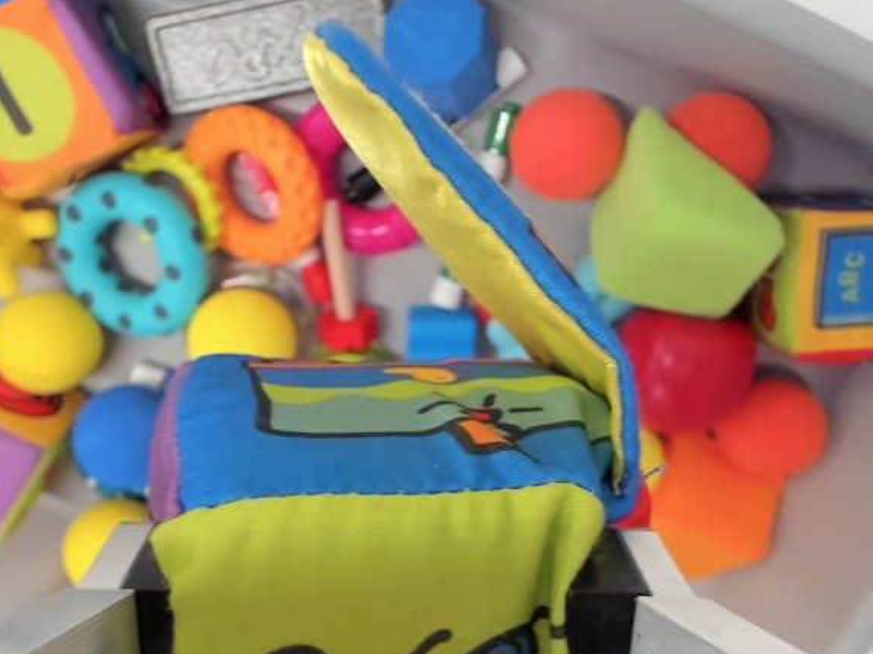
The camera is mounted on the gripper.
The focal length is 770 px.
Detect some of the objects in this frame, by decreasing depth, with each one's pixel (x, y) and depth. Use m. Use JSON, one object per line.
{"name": "yellow ball", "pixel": [90, 530], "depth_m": 0.485}
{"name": "orange block", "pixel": [713, 517], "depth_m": 0.482}
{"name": "yellow ball", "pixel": [652, 448], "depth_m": 0.468}
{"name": "red ball", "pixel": [780, 427], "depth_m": 0.462}
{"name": "pink ring", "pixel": [381, 229], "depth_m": 0.452}
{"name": "blue ball", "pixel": [112, 434], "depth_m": 0.448}
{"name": "blue spotted ring", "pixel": [89, 217], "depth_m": 0.443}
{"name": "yellow ball", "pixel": [236, 320], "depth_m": 0.432}
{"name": "red ball", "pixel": [690, 373], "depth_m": 0.430}
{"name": "orange ring", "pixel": [222, 132], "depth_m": 0.420}
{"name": "red ball", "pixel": [726, 127], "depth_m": 0.409}
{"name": "red ball", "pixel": [567, 144], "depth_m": 0.407}
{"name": "green plastic block", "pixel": [673, 229], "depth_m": 0.380}

